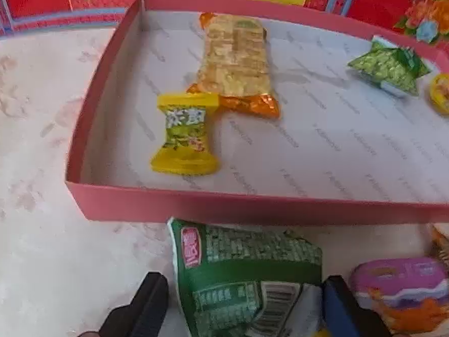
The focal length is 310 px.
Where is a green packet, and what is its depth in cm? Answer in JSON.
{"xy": [249, 286], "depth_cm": 10.1}
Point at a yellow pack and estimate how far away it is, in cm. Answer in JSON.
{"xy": [185, 153], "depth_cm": 14.4}
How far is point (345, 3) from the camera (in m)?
0.211
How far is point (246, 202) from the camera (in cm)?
12.3
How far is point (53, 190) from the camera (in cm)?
13.8
